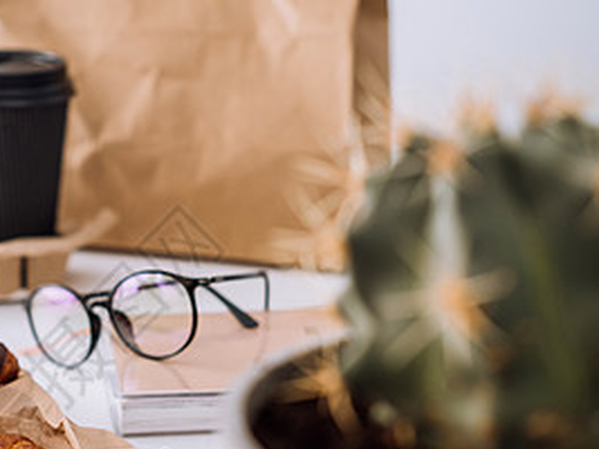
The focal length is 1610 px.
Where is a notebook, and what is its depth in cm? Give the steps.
Location: (205, 369)
Edge pixels: (113, 414), (335, 310)
Span in pixels = sqrt((335 - 113)**2 + (414 - 310)**2) = 245 px
True span ~ 12.0 cm
Distance = focal length * true span / span in pixels = 1610 * 12.0 / 245 = 78.9 cm
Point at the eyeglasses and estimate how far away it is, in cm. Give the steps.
Location: (128, 313)
Edge pixels: (32, 328), (268, 295)
Span in pixels = sqrt((268 - 32)**2 + (328 - 295)**2) = 238 px
True span ~ 12.9 cm
Distance = focal length * true span / span in pixels = 1610 * 12.9 / 238 = 87.3 cm
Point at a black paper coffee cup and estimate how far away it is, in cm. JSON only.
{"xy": [1, 140], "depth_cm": 92.8}
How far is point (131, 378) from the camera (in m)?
0.786
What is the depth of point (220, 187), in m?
0.986
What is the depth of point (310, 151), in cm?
96.2
